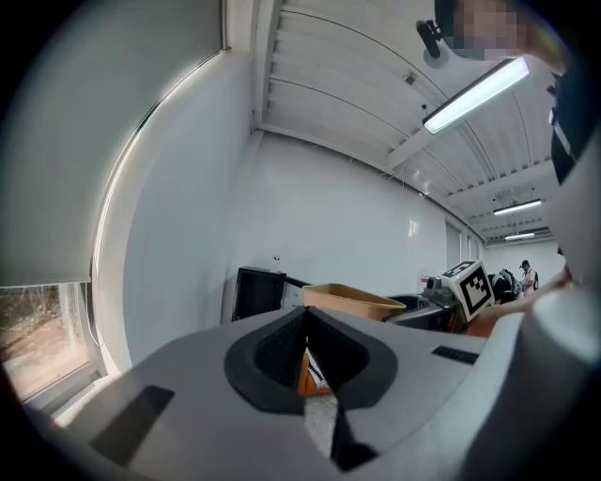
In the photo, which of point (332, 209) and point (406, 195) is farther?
point (406, 195)

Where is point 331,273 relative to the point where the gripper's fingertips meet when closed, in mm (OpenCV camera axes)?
(323, 359, 1507)

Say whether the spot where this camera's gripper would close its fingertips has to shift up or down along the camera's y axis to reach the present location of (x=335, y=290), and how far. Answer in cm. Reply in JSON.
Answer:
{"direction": "down", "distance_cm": 6.6}

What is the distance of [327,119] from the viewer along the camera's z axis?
1.508m

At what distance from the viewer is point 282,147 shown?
5.570 ft

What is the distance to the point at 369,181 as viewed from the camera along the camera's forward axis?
6.489 feet

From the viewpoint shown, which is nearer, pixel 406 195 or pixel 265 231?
pixel 265 231

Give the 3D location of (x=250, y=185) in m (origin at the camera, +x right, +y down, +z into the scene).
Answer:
(-0.606, -0.616, 1.525)

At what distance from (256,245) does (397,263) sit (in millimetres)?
1998

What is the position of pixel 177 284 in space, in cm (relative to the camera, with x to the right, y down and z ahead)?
(-77.3, 28.0, 68.1)

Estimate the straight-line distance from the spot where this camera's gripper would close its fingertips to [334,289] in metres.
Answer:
0.221

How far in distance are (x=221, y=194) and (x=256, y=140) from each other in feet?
3.153

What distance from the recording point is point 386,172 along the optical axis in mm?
1990

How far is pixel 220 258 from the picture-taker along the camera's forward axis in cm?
127.7

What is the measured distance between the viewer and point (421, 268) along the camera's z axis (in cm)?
203.7

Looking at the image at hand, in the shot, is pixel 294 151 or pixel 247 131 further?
pixel 294 151

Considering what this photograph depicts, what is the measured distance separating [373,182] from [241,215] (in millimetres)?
1946

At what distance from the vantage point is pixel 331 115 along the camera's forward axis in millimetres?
1425

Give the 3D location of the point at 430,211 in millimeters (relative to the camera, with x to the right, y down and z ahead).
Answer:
(2658, -561, 2335)

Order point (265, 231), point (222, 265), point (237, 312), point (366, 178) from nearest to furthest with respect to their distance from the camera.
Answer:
point (237, 312) < point (222, 265) < point (265, 231) < point (366, 178)

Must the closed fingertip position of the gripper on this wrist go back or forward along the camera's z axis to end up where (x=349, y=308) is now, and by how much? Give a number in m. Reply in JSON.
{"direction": "forward", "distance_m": 0.068}

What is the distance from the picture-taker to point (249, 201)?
4.918ft

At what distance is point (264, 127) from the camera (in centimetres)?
153.3

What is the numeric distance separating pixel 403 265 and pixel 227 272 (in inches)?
95.23

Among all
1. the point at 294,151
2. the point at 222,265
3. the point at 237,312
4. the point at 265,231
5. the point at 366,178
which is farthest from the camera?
the point at 366,178

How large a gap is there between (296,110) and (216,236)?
1.775 m

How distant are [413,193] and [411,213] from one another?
0.470 m
